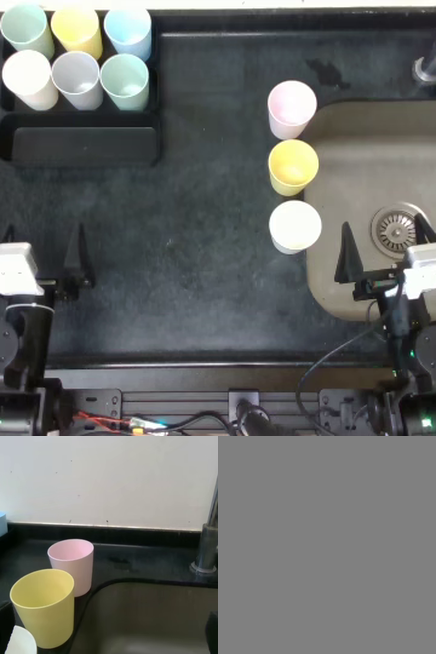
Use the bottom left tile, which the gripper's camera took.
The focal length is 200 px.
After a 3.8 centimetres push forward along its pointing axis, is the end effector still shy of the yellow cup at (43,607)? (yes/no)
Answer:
Yes
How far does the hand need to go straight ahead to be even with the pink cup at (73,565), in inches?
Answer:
Roughly 7 inches
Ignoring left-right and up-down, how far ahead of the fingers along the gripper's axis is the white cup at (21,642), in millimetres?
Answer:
Roughly 41 millimetres
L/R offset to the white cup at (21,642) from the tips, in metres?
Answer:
Left by 0.08 metres
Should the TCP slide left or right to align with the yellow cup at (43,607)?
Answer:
Left
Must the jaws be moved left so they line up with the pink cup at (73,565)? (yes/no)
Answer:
Yes
